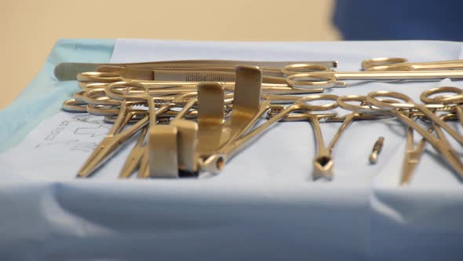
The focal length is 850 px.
depth at the forceps at pixel (176, 64): 52.8 cm
length of the forceps at pixel (176, 64): 18.0 cm
